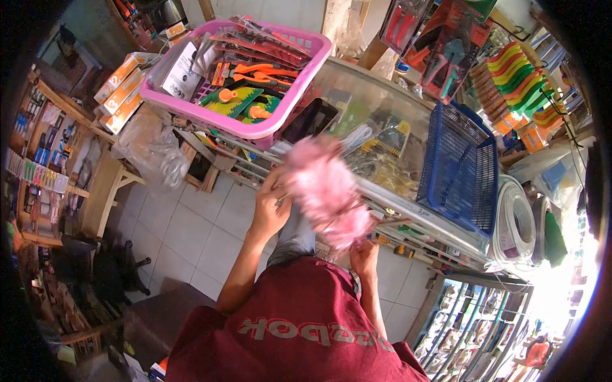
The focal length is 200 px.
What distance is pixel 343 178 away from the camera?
0.308 m

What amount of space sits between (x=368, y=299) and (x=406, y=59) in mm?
649

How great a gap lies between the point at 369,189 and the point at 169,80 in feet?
1.757

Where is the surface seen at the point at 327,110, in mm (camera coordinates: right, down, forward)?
(73, -251, 564)

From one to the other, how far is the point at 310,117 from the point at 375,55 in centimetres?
31.9

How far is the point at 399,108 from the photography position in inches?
30.01

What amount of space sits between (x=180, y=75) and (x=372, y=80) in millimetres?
541

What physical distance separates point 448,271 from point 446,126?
123.1cm

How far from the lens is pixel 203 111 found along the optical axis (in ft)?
0.956

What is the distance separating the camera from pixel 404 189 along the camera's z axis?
1.891 ft

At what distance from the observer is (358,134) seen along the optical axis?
0.378m

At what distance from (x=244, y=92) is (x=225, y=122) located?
13.4 cm

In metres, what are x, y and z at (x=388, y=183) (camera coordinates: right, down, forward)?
(0.267, -0.027, 0.576)

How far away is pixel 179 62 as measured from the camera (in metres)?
0.324

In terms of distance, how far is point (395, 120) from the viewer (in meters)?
0.608

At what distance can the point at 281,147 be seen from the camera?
1.429 feet

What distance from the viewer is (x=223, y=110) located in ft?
1.168

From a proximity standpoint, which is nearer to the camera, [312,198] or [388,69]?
[312,198]

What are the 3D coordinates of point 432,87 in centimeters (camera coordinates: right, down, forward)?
(32.5, -26.3, 36.3)

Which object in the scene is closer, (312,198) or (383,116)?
(312,198)
